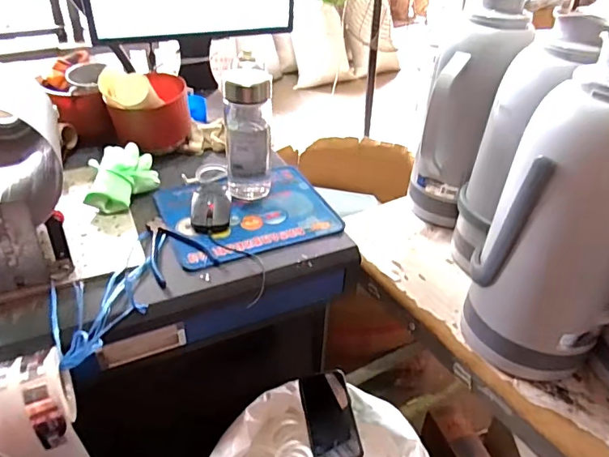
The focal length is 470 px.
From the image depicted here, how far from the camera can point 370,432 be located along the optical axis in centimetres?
81.0

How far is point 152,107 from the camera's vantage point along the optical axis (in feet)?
2.666

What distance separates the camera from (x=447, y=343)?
0.653 meters

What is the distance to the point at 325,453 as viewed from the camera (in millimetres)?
765

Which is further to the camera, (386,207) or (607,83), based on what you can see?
(386,207)

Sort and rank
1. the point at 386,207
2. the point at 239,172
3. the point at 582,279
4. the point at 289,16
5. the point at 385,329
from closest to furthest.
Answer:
1. the point at 582,279
2. the point at 239,172
3. the point at 386,207
4. the point at 289,16
5. the point at 385,329

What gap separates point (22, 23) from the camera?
1794 mm

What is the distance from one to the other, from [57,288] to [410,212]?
617mm

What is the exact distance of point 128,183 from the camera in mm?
735

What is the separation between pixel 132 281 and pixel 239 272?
0.454ft

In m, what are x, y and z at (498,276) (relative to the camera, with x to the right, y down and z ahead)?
(0.235, 0.058, 0.565)

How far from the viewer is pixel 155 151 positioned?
870mm

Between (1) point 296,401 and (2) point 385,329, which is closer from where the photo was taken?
(1) point 296,401

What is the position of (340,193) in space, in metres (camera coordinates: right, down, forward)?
(0.121, -0.119, 1.566)

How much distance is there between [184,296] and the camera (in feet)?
1.976

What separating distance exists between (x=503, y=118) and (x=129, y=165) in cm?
57.6

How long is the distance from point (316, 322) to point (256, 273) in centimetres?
38.2

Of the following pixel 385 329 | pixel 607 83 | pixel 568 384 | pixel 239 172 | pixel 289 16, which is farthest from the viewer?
pixel 385 329

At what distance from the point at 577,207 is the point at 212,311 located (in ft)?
1.492

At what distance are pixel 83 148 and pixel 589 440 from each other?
0.923 m

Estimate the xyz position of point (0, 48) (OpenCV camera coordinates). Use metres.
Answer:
(-1.118, -0.663, 1.711)

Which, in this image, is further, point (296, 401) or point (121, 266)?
point (296, 401)

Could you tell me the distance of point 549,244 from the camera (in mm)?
508
